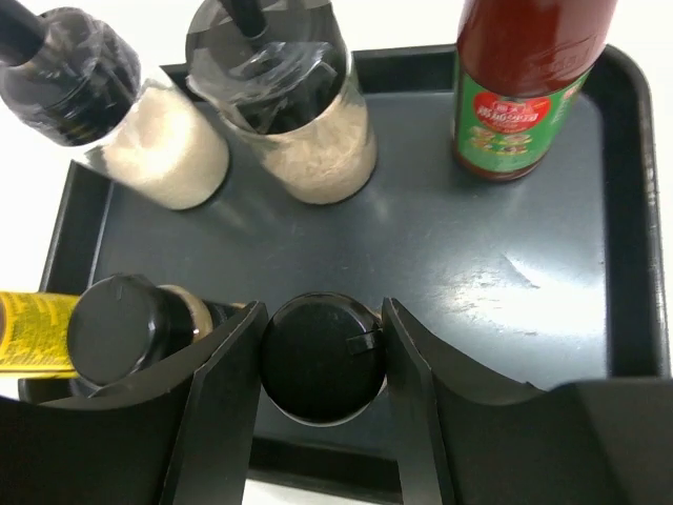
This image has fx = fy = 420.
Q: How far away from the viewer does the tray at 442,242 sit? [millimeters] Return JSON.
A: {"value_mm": 232}
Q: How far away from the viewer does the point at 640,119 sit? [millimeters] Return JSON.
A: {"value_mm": 201}
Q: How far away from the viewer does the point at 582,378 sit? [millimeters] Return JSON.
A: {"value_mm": 201}
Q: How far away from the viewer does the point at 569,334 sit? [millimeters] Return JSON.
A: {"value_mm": 207}
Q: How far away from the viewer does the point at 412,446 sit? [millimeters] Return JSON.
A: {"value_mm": 91}
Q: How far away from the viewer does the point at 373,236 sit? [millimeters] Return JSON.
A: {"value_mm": 241}
